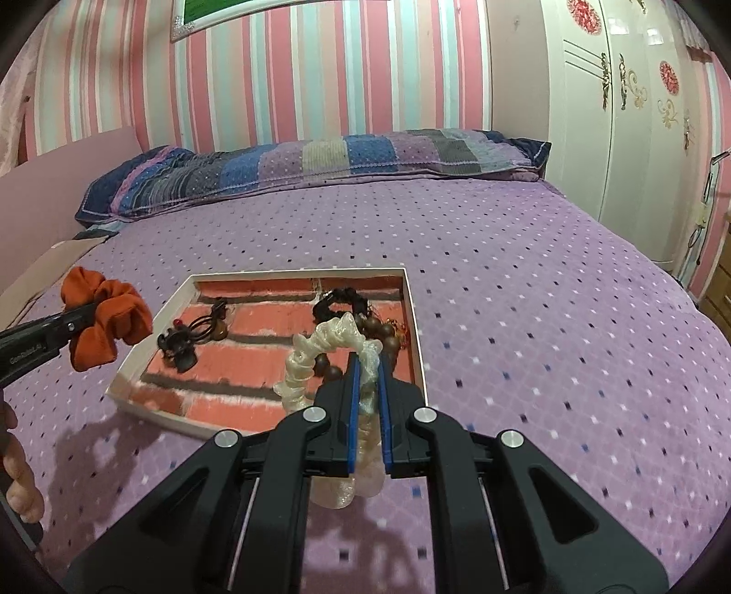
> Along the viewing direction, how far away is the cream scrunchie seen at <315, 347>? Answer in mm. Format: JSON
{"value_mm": 128}
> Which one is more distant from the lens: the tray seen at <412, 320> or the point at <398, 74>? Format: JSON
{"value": "point at <398, 74>"}
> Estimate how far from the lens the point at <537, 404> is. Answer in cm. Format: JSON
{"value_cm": 21.7}
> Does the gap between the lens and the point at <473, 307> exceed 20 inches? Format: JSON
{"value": false}
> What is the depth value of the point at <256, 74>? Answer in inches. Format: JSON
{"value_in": 45.9}
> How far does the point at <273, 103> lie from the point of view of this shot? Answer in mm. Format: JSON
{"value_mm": 1279}
